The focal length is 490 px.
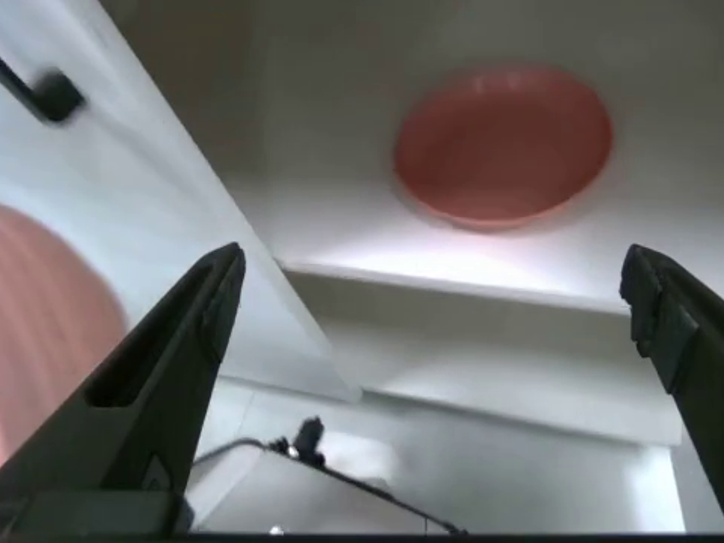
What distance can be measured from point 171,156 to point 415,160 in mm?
176

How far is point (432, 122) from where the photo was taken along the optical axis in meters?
0.387

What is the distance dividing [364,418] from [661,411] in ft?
1.236

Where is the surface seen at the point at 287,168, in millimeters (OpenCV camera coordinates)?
(-63, -87, 423)

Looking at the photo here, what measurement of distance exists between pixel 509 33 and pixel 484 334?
1.085 ft

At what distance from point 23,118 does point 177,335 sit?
0.259 metres

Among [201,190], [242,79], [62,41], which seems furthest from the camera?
[242,79]

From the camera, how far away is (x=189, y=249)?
1.202ft

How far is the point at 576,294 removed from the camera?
0.990ft

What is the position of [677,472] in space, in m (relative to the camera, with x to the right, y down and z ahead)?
(0.317, 0.203, 0.465)

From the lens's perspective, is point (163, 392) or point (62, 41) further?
point (62, 41)

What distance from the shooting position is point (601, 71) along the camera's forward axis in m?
0.392

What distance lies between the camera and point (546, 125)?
36.1 centimetres

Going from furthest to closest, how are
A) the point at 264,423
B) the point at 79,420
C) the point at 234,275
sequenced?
the point at 264,423 > the point at 234,275 > the point at 79,420

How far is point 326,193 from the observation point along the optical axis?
0.396 meters

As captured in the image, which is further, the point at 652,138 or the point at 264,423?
the point at 264,423

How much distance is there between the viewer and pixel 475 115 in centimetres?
38.3

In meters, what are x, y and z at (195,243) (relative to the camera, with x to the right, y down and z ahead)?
(-0.118, -0.019, 0.357)

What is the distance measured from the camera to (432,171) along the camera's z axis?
0.364 metres

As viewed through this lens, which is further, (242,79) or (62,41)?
(242,79)

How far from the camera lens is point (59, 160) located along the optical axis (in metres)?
0.309

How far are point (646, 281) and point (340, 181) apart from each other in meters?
0.315

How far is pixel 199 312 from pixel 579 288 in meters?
0.265
